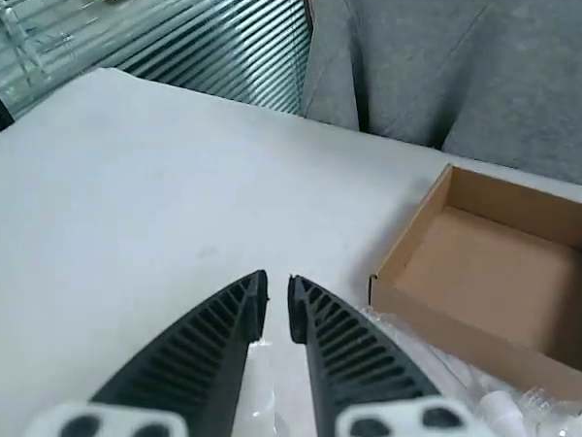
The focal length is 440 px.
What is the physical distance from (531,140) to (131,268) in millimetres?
407

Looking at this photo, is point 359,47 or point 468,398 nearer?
point 468,398

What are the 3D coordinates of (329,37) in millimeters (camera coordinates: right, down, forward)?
(43, -203, 492)

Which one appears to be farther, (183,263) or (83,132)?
(83,132)

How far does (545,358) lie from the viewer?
281 mm

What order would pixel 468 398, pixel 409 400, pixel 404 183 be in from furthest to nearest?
1. pixel 404 183
2. pixel 468 398
3. pixel 409 400

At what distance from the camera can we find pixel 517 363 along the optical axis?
30.0cm

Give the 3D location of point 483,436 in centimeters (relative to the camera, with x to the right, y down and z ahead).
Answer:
(3.1, 3.5, 7.0)

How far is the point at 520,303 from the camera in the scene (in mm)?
359

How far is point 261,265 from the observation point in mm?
395

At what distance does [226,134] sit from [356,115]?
0.161 metres

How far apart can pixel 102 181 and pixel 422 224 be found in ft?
1.149

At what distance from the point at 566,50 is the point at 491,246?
0.178 meters

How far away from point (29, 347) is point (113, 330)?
0.069 m

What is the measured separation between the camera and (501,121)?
441 mm

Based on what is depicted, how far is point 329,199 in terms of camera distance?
1.470ft

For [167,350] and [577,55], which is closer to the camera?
[167,350]

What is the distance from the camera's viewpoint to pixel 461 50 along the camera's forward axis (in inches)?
16.56

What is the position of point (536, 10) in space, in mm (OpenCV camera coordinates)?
(204, -173, 361)

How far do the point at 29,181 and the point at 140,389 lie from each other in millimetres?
510

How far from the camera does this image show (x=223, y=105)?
58.4cm

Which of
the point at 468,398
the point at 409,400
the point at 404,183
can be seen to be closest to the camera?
the point at 409,400

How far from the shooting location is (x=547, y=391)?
0.303 metres
